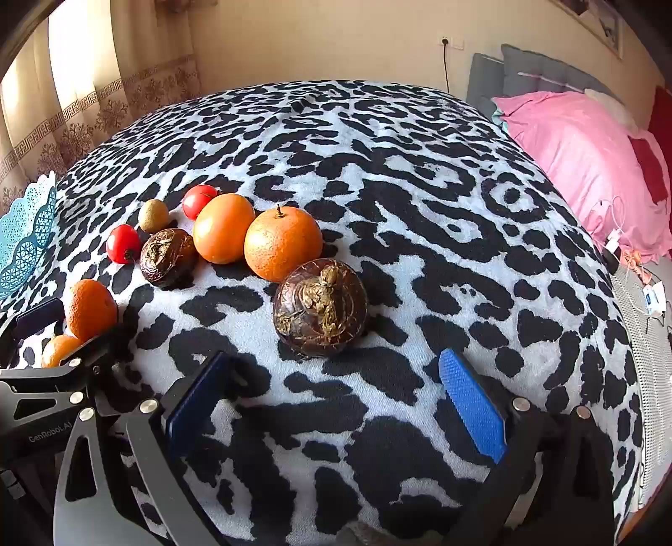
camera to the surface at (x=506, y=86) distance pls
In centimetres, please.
95.6 cm
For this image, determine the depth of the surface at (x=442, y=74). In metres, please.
1.104 m
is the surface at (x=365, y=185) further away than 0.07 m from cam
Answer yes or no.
yes
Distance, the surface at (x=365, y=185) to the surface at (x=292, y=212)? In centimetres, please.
8.2 cm
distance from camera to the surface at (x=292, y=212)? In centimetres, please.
12.3 cm
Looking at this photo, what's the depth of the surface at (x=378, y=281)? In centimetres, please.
13.4 cm
